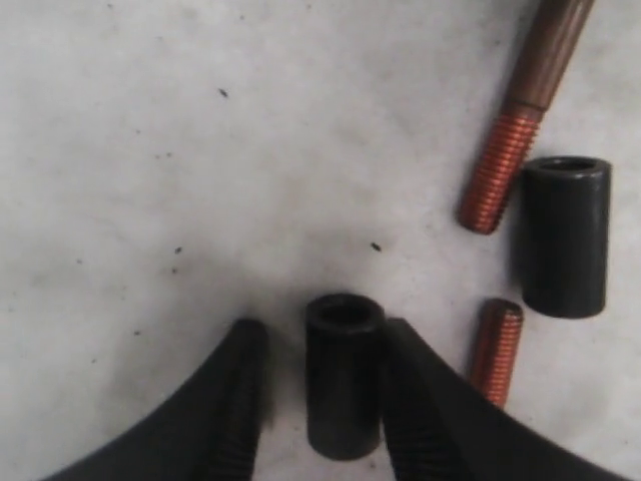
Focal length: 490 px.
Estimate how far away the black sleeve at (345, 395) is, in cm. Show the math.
True size ≈ 3.8 cm
Edge pixels: (344, 293), (347, 460)
Apparent size = √((347 - 344)² + (460 - 293)²) = 167 px
Depth = focal length × true size / apparent size = 490 × 3.8 / 167 = 11.1 cm
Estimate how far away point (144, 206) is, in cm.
10.3
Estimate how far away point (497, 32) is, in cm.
10.1
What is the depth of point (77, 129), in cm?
9.7
